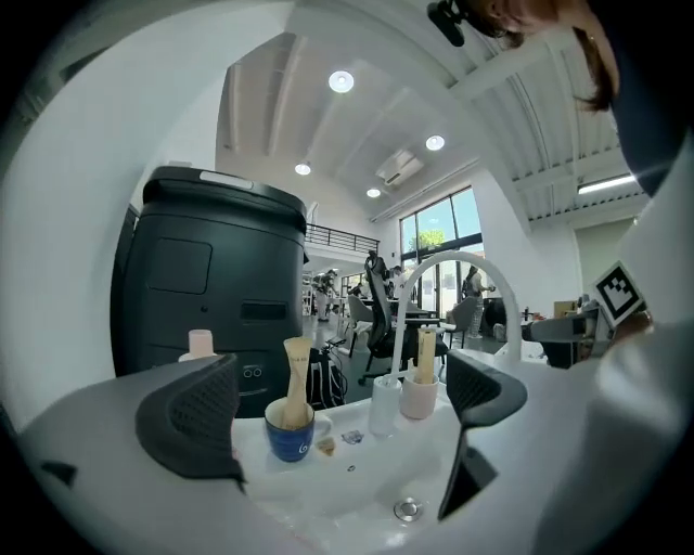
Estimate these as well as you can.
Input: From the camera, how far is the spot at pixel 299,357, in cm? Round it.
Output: 24
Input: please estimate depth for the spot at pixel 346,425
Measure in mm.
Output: 260
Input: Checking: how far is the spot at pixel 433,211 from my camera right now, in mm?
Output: 5415
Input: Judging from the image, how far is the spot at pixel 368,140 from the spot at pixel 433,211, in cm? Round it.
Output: 335
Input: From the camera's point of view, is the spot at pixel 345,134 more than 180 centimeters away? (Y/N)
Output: Y.
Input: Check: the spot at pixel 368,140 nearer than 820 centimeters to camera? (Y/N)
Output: Y.
